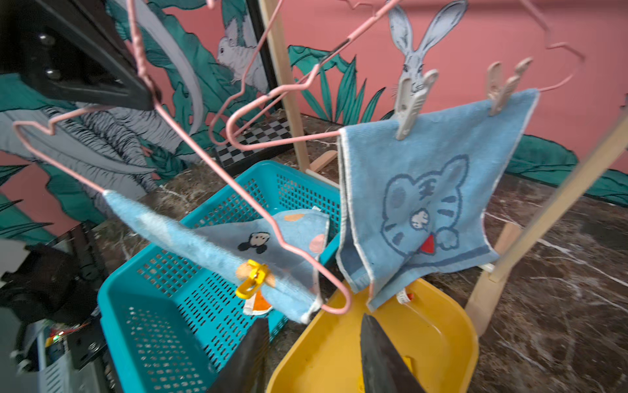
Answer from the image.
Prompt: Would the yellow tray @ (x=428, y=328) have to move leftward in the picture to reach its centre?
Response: yes

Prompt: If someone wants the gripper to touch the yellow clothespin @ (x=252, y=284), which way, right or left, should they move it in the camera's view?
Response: left

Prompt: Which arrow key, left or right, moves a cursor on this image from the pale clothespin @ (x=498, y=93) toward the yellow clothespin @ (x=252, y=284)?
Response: left

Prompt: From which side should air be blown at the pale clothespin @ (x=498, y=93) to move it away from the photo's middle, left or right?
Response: left

